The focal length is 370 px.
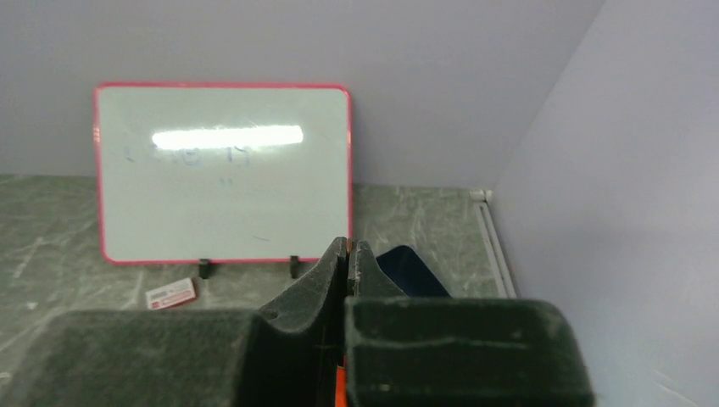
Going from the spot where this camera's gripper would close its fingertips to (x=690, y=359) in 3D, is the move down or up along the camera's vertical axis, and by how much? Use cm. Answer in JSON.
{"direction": "down", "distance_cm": 14.9}

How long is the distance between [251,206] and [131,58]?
289 mm

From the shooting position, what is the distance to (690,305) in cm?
39.0

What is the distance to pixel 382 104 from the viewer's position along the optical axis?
65.1 cm

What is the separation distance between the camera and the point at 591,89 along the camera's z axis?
539 millimetres

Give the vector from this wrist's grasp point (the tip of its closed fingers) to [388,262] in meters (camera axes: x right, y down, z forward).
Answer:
(0.045, 0.088, 0.497)

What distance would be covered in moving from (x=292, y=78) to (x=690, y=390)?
65.4 cm

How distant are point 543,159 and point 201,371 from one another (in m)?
0.708

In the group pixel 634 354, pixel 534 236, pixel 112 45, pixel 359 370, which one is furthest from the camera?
pixel 534 236

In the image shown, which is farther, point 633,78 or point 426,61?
point 426,61

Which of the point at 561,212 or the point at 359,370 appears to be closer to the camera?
the point at 359,370

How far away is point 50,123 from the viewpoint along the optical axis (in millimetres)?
637

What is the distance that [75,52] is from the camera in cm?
54.7

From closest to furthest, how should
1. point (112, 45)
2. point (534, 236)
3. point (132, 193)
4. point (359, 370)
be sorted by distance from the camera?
1. point (359, 370)
2. point (112, 45)
3. point (132, 193)
4. point (534, 236)

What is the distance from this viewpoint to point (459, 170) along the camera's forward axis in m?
0.789

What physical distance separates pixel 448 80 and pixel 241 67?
34.0cm

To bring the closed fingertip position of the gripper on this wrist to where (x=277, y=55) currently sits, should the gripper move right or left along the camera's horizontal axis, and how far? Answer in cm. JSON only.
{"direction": "left", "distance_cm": 13.2}

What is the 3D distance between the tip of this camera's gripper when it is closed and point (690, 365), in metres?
0.453

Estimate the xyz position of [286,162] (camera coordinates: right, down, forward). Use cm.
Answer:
(-13.6, -6.7, 62.4)

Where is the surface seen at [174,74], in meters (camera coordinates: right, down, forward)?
(-0.308, -0.205, 0.585)

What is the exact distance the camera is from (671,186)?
0.414 metres

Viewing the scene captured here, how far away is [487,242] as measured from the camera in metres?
0.746

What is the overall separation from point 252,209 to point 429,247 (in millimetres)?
342

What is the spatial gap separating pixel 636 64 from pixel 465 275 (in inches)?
16.56

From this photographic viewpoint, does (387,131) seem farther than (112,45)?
Yes

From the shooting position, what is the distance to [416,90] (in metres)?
0.631

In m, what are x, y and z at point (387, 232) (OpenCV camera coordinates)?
(0.043, 0.062, 0.734)
